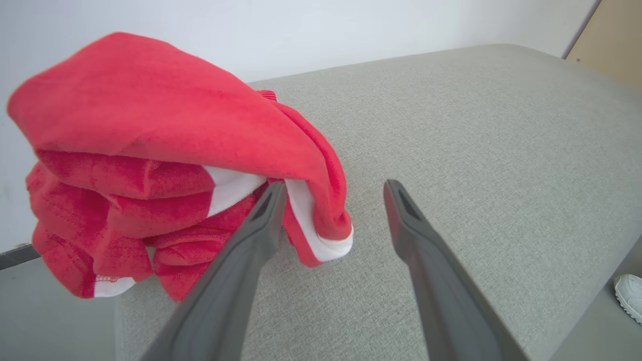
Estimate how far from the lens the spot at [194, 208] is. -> Estimated at 12.9 cm.
